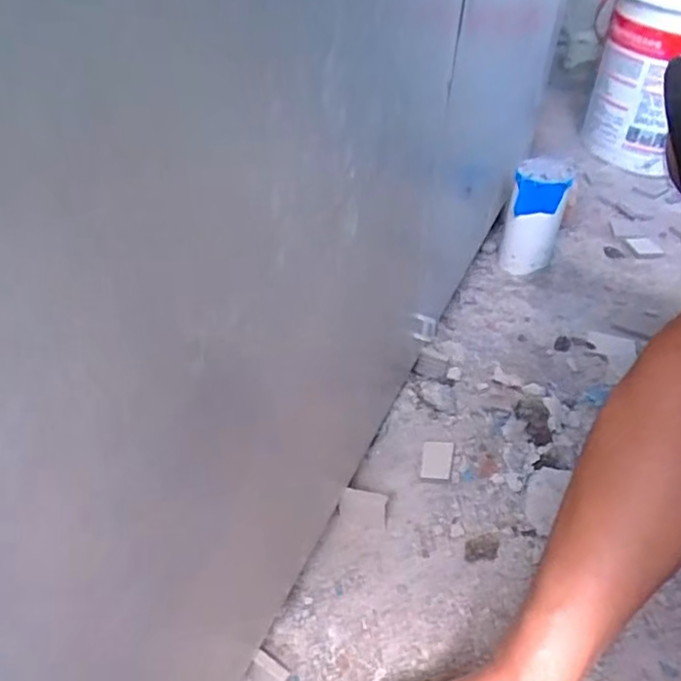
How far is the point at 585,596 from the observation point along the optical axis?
35.0 cm

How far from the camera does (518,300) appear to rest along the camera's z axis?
0.89 m

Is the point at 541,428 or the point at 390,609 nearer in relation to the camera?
the point at 390,609

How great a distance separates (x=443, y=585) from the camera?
531mm

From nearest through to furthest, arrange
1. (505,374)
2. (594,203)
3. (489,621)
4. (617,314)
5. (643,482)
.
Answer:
(643,482), (489,621), (505,374), (617,314), (594,203)

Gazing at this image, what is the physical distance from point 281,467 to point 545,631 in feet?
1.13

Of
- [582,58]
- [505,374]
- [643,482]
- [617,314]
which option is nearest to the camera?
[643,482]

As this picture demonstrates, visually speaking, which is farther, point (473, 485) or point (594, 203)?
point (594, 203)

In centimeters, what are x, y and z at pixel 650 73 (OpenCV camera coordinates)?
(57.0, -49.1, 112.2)

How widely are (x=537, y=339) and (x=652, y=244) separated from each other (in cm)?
35.8

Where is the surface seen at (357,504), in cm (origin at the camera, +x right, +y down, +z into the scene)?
(1.6, 15.3, 56.5)

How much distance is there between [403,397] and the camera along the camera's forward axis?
679mm

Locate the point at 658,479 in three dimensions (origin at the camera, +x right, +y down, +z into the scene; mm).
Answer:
(184, 80, 353)

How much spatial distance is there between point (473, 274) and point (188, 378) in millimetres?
501

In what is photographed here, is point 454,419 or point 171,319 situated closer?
point 171,319

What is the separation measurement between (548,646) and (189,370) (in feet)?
1.18

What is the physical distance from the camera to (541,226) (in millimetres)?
857

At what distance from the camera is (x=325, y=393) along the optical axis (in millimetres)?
634

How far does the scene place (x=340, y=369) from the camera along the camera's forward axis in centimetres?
64.6

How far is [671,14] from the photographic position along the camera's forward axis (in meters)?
1.03

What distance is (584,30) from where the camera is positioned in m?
1.73

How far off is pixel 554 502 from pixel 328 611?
23.3 cm

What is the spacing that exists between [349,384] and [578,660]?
356 mm
